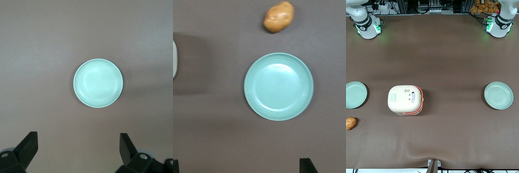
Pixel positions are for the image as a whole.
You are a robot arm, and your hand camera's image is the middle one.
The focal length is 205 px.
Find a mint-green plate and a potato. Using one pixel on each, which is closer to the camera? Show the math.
Mint-green plate: at (279, 86), depth ≈ 60.7 cm
Potato: at (279, 16), depth ≈ 54.5 cm
Depths: 54.5 < 60.7
Answer: potato
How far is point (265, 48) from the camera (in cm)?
60.6
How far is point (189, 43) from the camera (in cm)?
61.4
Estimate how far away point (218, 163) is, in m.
0.647
